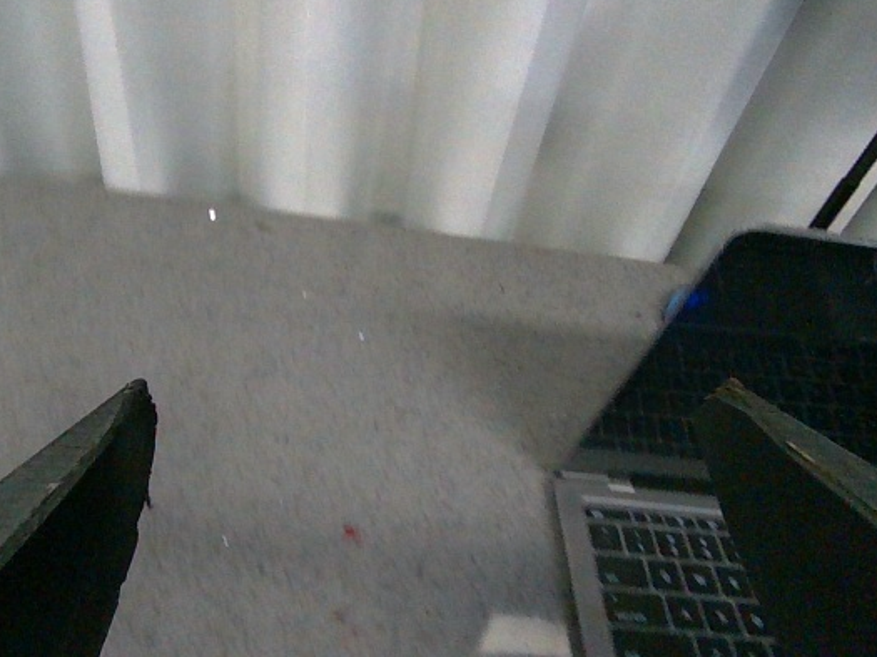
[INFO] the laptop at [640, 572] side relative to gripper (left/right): right
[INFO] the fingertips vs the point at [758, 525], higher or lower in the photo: higher
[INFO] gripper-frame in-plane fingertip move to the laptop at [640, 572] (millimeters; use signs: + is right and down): 134, 242
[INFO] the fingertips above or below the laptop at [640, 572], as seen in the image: above
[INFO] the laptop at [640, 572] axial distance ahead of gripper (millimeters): 142
